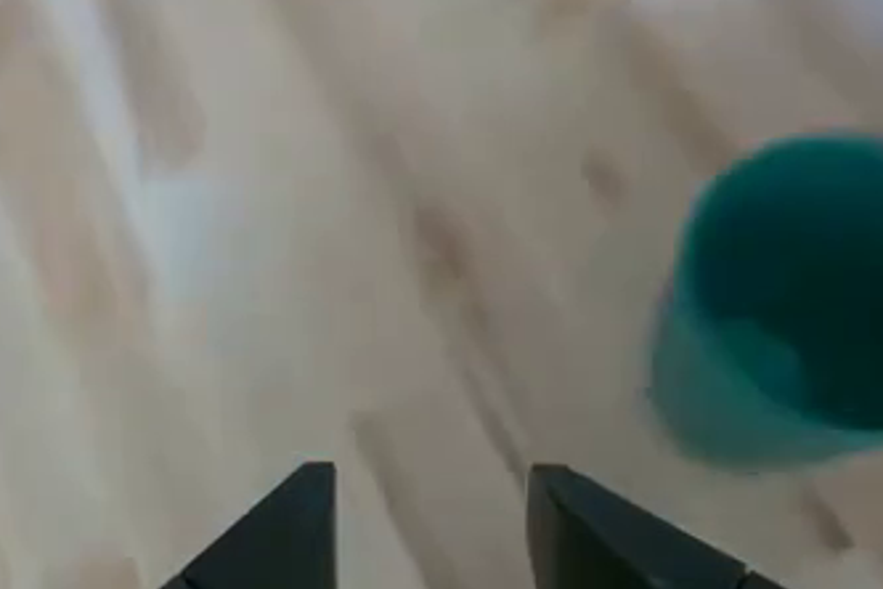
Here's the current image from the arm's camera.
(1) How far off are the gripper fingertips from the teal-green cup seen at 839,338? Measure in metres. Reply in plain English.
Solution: From the end effector fingertips to the teal-green cup seen at 839,338 it is 0.212 m.
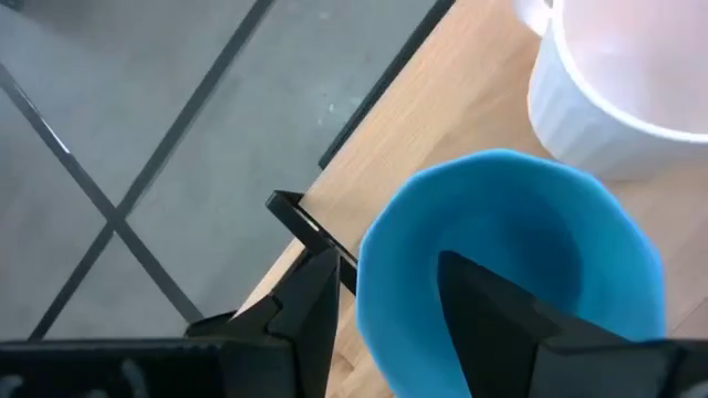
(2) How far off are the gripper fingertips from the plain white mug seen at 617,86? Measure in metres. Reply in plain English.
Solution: From the end effector fingertips to the plain white mug seen at 617,86 it is 0.170 m.
